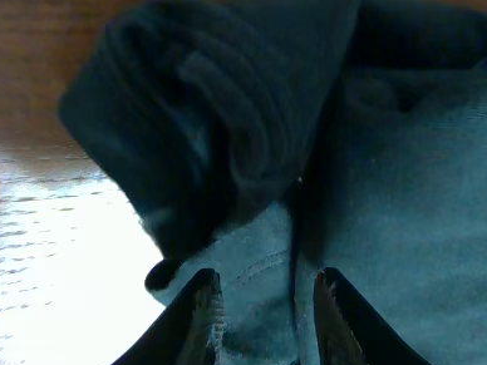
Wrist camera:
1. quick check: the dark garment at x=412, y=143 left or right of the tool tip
Right.
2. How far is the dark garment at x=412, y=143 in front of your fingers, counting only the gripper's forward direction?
2 cm.
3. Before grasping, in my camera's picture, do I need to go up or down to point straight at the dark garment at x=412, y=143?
Up.
